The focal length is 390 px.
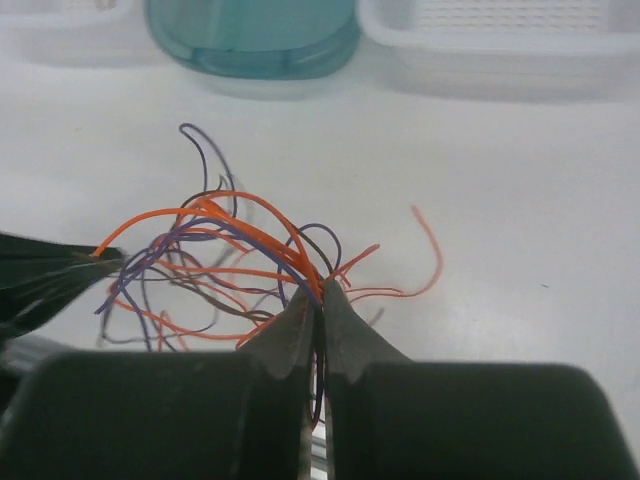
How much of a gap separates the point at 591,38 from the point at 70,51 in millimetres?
627

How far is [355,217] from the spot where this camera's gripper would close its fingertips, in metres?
0.284

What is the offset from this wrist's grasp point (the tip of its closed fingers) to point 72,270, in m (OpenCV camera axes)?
(-0.172, 0.006, 0.118)

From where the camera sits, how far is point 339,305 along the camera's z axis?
112 millimetres

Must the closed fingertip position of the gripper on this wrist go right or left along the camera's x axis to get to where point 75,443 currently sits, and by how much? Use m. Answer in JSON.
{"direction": "left", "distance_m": 0.018}

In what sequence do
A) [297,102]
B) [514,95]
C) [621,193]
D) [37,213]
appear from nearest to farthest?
1. [621,193]
2. [514,95]
3. [297,102]
4. [37,213]

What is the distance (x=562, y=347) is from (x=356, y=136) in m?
0.296

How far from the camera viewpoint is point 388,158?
1.413 ft

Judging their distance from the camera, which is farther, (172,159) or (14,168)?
(14,168)

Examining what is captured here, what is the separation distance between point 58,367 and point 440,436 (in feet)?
0.108

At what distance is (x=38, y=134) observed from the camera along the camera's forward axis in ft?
1.766

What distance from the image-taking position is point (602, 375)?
353 mm

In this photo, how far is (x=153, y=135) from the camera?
49.9cm

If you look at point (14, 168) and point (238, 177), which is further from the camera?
point (14, 168)

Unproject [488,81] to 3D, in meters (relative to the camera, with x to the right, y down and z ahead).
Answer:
(0.174, -0.165, 0.417)

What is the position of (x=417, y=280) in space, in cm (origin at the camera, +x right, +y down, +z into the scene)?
(9.6, 4.4, 40.4)

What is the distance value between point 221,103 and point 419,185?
0.262 meters

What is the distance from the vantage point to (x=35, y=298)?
255 millimetres

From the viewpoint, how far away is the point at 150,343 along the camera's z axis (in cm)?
45.1

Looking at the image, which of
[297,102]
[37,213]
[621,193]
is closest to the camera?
[621,193]

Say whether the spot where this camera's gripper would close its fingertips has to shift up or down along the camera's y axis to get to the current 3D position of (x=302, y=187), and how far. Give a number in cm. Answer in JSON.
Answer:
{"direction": "up", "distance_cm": 7.4}

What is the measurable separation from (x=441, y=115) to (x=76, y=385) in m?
0.443

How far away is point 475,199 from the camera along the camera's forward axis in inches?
15.88

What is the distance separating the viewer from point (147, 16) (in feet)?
1.374

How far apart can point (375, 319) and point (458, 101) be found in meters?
0.248

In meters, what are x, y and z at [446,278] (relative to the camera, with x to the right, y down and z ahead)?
(0.124, 0.042, 0.398)

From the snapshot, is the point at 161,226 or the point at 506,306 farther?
the point at 161,226
